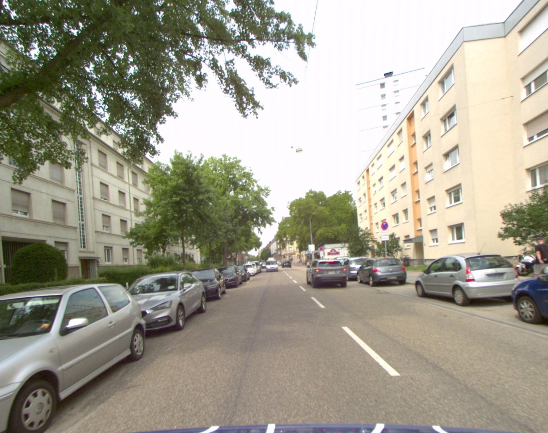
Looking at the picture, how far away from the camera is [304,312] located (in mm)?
9702

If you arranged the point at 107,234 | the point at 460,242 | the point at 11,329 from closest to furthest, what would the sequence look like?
1. the point at 11,329
2. the point at 460,242
3. the point at 107,234

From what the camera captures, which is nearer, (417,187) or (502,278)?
(502,278)

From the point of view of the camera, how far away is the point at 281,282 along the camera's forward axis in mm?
22686

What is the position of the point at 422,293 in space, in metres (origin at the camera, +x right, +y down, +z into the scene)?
(5.35, 2.78, 11.31)

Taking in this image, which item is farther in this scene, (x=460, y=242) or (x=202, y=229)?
(x=202, y=229)

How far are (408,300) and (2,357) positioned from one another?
1165 centimetres

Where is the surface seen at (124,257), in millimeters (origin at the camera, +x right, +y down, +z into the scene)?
(-15592, 4362, 32867)

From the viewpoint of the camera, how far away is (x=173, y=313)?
725 centimetres

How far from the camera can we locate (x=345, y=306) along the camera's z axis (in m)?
10.6

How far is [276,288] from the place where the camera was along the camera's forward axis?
18.4m

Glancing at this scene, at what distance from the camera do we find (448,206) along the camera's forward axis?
2513 cm

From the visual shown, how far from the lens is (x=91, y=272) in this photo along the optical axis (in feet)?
89.5

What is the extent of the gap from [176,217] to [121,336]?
2116 cm

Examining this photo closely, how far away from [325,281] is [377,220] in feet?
110

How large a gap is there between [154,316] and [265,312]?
4.07 metres

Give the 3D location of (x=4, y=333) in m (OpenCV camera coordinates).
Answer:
(-3.85, 1.67, 4.36)

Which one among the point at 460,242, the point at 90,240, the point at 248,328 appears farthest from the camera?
the point at 90,240

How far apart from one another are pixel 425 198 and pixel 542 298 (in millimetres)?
24621

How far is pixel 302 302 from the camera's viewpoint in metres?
12.1

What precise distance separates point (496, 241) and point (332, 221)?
56941mm

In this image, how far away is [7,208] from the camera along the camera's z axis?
19147 mm

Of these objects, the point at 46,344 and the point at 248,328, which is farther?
the point at 248,328
